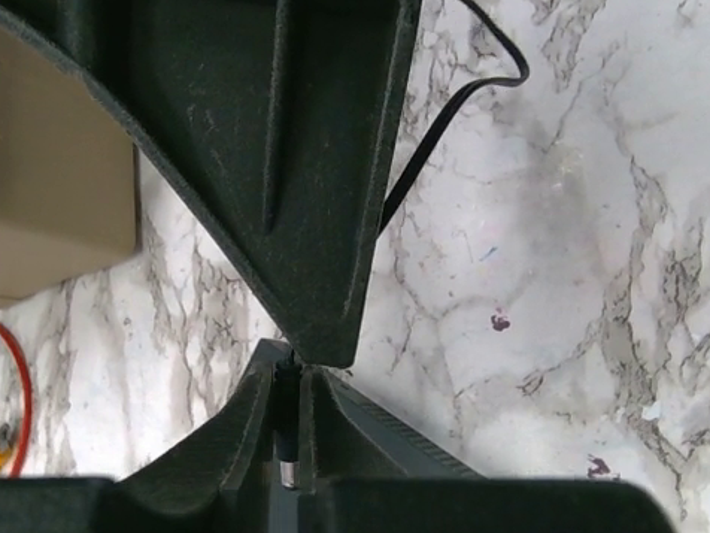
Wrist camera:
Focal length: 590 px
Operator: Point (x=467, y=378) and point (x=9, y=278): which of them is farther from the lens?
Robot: Point (x=9, y=278).
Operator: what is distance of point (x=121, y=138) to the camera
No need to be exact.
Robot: About 44 centimeters.
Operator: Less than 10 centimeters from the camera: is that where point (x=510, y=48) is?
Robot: No.
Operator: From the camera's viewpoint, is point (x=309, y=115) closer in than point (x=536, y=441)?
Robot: Yes.
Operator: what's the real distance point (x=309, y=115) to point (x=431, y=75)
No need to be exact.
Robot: About 24 centimeters.
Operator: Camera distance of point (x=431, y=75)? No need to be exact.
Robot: About 34 centimeters.
